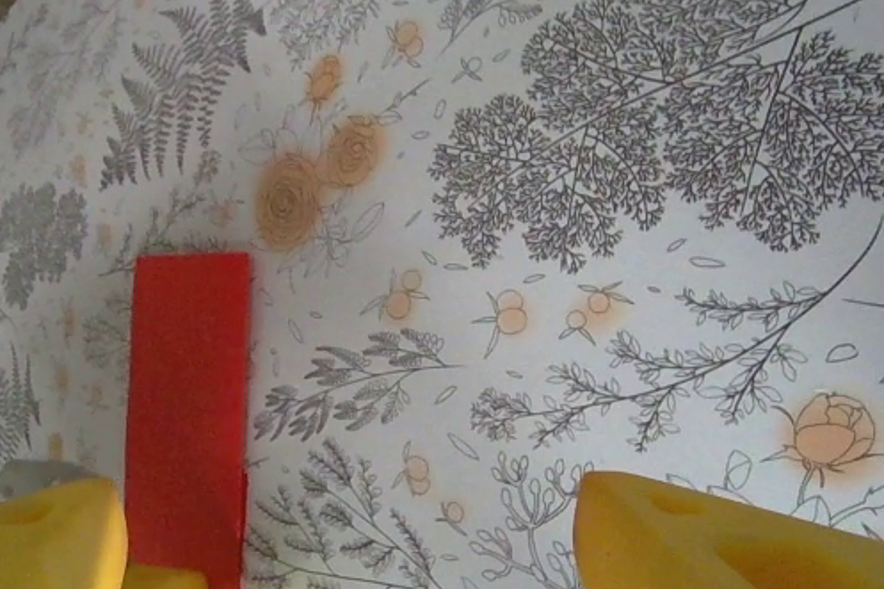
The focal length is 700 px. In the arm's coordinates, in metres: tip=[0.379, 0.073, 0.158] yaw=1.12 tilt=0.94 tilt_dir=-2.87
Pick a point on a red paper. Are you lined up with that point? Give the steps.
Red paper: at (191, 298)
Where the gripper would land if lowered vertically: (680, 440)
Gap right in the picture ≈ -0.219 m
Gap up in the picture ≈ 0.063 m
Picture right, in the arm's axes = (cos(yaw), sin(yaw)) = (cos(1.12), sin(1.12)) = (0.436, 0.900)
Picture up, in the arm's axes = (-sin(yaw), cos(yaw)) = (-0.900, 0.436)
Move = gap right × picture right + gap up × picture up = -0.219 × (0.436, 0.900) + 0.063 × (-0.900, 0.436) = (-0.152, -0.170) m
New position = tip + move = (0.379, 0.073) + (-0.152, -0.170) = (0.227, -0.097) m
Length of the move = √((-0.152)² + (-0.170)²) = 0.228 m
Lined up (within 0.02 m)? 0.228 ≥ 0.02, so no
